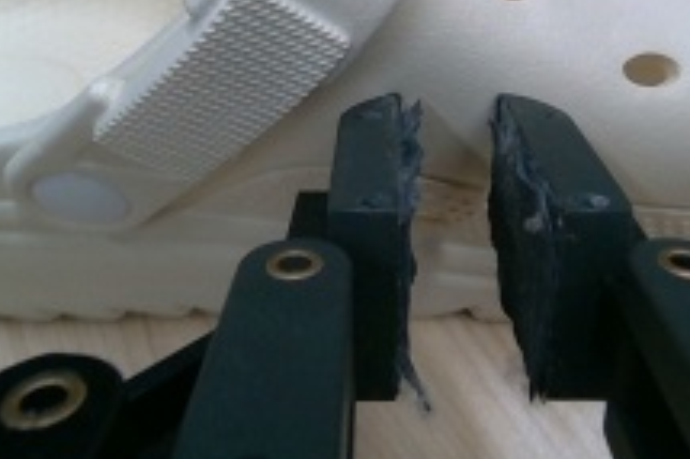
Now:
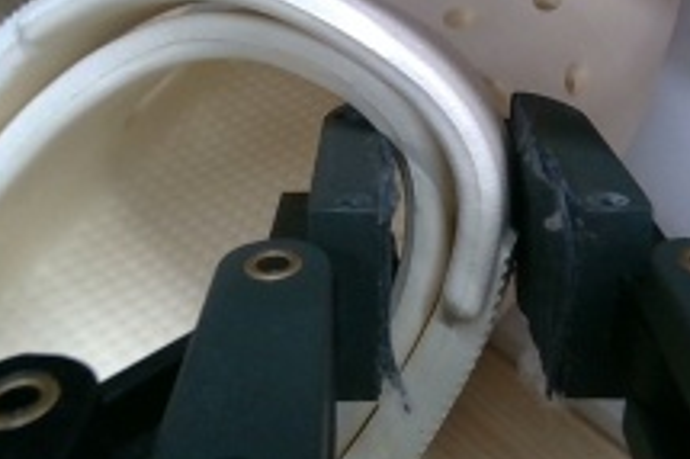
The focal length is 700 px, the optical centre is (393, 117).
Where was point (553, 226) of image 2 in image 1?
on the gripper
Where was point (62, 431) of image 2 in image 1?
on the gripper
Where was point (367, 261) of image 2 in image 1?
on the gripper
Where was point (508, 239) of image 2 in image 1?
on the gripper
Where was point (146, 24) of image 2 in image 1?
out of view
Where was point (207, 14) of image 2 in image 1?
out of view
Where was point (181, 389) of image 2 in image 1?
on the gripper
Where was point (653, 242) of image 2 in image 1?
on the gripper
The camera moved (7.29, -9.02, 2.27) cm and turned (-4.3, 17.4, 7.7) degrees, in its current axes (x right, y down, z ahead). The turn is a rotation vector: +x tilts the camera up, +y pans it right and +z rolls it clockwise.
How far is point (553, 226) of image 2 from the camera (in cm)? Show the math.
Same point in image 1: it moves with the camera, so can't triangulate
Depth by eye ~ 8.0 cm
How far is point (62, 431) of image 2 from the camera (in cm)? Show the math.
Same point in image 1: it moves with the camera, so can't triangulate
Depth by eye ~ 5.4 cm
